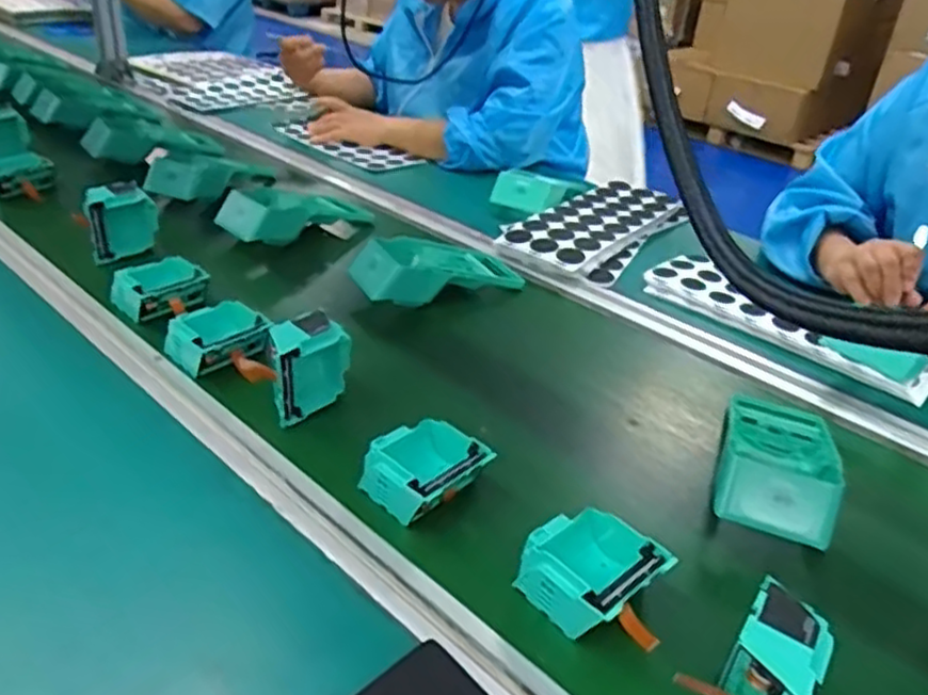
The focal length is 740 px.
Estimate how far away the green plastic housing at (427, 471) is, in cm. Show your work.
Edge pixels: (454, 426), (378, 505)
Actual span: about 8.1 cm
Apparent span = sqrt((454 - 378)^2 + (505 - 426)^2) = 110 px
Depth = focal length * actual span / apparent span = 740 * 8.1 / 110 = 54.5 cm
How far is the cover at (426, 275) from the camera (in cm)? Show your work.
Edge pixels: (352, 260), (520, 289)
Actual span: about 19.2 cm
Apparent span = sqrt((520 - 352)^2 + (289 - 260)^2) = 170 px
Depth = focal length * actual span / apparent span = 740 * 19.2 / 170 = 83.6 cm
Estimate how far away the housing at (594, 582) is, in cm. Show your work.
Edge pixels: (539, 611), (626, 523)
Actual span: about 8.1 cm
Apparent span = sqrt((626 - 539)^2 + (611 - 523)^2) = 124 px
Depth = focal length * actual span / apparent span = 740 * 8.1 / 124 = 48.3 cm
